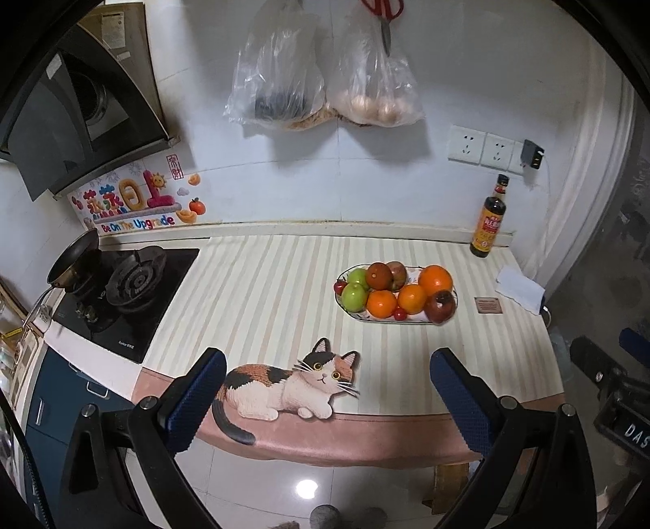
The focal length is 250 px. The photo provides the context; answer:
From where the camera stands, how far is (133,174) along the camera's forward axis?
1.918ft

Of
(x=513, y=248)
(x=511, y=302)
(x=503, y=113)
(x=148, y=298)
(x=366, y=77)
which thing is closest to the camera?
(x=366, y=77)

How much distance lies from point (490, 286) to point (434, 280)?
21.7 cm

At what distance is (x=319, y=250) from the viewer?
674 mm

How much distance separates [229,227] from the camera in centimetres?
72.5

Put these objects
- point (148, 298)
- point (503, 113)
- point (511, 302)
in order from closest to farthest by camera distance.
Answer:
point (503, 113)
point (511, 302)
point (148, 298)

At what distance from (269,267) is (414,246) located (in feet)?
1.31

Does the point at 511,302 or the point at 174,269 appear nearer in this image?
the point at 511,302

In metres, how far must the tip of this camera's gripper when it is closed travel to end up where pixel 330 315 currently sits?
0.41

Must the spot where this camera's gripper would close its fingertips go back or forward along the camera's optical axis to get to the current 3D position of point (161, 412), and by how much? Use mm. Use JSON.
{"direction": "back", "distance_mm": 69}

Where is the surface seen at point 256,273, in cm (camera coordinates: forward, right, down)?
(63.0, -18.4, -0.8)

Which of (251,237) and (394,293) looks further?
(251,237)

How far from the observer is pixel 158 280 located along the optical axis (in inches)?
24.14

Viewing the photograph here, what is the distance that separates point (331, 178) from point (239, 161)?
245 mm

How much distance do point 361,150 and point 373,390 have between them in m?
0.51

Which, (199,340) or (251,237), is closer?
(199,340)

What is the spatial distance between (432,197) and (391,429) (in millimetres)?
552

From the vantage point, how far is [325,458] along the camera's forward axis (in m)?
0.34

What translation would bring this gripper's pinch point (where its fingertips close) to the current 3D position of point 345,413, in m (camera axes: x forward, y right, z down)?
(0.258, 0.032, 0.202)

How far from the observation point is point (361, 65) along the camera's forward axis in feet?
1.01

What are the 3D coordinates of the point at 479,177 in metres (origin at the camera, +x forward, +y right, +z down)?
(0.521, 0.395, -0.256)

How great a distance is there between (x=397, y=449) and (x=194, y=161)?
81.0 centimetres

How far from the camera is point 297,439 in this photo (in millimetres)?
359

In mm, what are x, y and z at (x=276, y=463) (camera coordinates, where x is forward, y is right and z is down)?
(900, -232, 862)

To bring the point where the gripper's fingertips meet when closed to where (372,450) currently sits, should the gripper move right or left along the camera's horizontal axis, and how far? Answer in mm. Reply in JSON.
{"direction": "right", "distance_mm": 76}

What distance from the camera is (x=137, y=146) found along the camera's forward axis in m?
0.43

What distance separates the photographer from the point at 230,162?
1.876ft
